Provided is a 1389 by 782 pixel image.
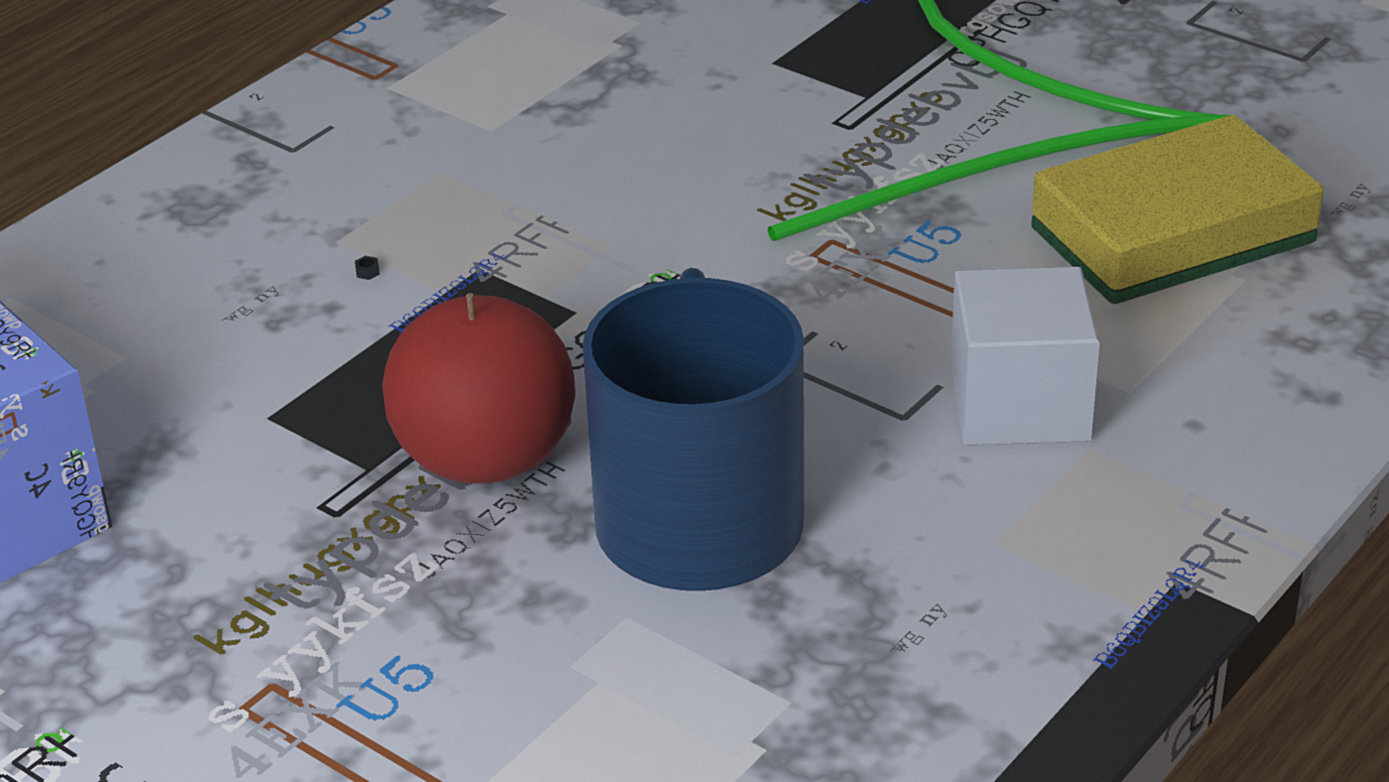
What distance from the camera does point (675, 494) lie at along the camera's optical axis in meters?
0.868

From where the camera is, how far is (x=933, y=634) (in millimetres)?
873

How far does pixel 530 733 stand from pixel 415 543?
108mm

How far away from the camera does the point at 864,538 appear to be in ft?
2.999

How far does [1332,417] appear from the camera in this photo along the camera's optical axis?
962mm

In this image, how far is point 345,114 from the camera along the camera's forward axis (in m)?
1.155

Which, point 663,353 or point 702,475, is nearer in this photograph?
point 702,475

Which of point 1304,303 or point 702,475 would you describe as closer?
point 702,475

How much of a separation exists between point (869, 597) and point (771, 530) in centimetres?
4.2

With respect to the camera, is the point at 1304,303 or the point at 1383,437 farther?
the point at 1304,303

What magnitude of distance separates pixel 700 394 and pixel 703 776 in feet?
0.542

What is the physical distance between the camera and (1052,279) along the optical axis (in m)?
0.955

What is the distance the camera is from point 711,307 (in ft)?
2.979

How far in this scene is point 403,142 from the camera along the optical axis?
113.5 cm

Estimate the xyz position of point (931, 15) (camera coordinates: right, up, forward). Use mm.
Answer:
(112, 178, 1201)

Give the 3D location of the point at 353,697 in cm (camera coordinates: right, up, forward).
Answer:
(-11.5, -10.3, 85.7)

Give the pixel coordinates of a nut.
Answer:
(367, 267)

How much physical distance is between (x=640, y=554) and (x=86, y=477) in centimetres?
20.2
